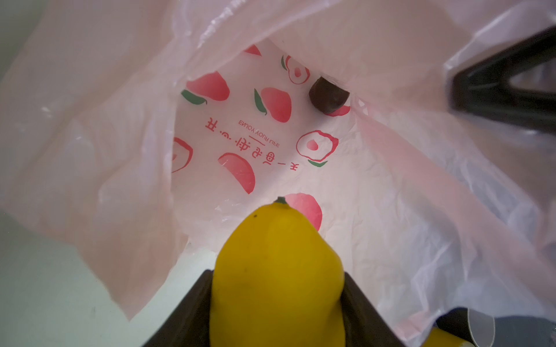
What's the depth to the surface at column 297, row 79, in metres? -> About 0.329 metres
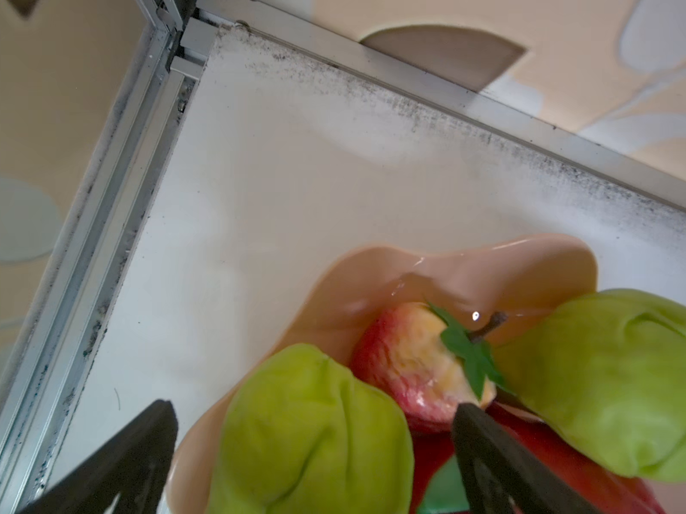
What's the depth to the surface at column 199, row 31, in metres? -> About 0.194 metres
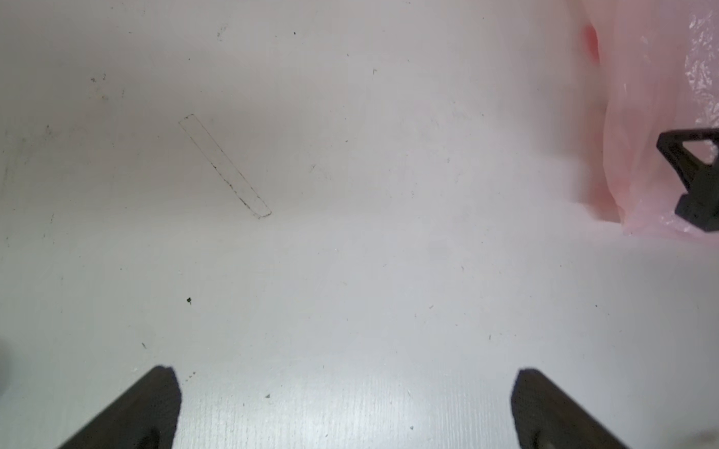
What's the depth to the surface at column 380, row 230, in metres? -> About 0.300 metres
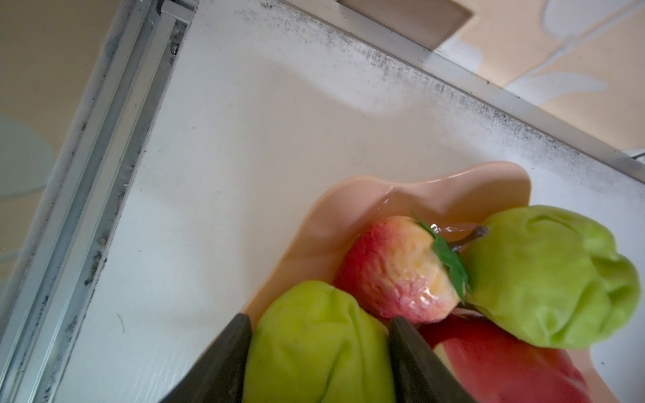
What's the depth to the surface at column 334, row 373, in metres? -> About 0.067 metres
